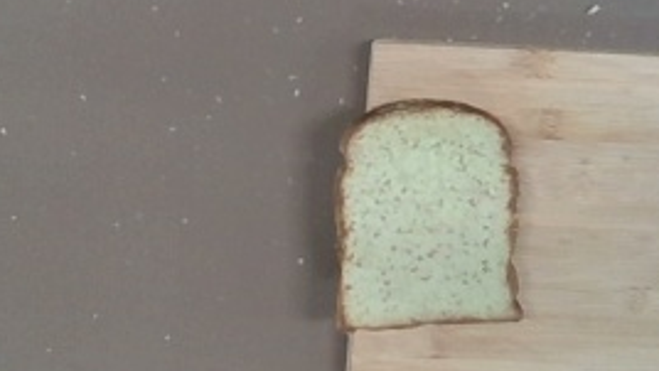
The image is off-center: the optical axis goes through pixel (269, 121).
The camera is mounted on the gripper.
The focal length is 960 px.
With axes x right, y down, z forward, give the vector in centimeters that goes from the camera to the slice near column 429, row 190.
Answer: [9.5, 4.1, 56.4]
